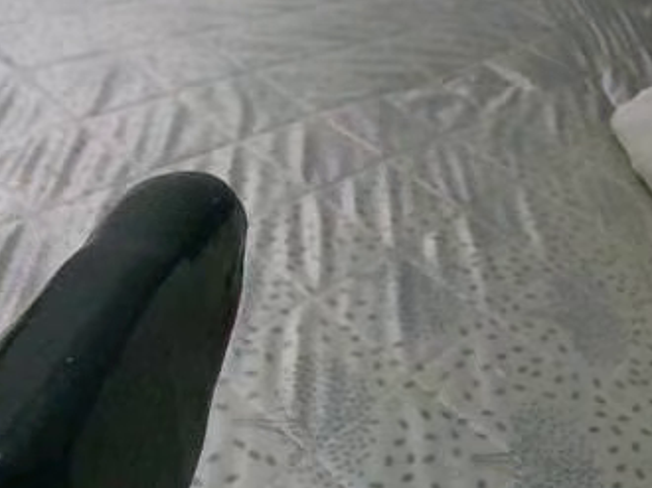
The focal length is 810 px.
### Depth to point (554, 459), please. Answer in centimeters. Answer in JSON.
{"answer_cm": 55.7}

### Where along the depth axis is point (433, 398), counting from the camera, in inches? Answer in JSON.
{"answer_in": 23.0}

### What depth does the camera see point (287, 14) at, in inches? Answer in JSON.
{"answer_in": 39.6}

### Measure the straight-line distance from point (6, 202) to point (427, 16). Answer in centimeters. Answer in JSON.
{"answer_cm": 62.0}

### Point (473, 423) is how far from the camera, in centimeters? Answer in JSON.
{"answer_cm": 57.1}

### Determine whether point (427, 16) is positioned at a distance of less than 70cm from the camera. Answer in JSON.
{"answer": false}

